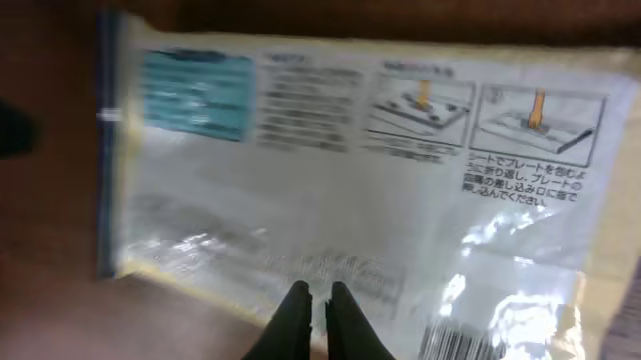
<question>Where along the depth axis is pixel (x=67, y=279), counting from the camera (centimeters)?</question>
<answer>Approximately 24.1 cm.</answer>
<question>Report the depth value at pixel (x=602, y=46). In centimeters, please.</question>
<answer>Approximately 10.8 cm.</answer>
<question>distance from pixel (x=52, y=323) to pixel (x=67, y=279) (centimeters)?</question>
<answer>Approximately 5.0 cm.</answer>
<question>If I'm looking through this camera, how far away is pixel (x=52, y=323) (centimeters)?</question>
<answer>Approximately 25.7 cm.</answer>
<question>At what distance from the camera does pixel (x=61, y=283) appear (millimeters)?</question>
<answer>Approximately 244 mm.</answer>
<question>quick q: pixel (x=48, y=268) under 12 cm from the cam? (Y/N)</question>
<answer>N.</answer>
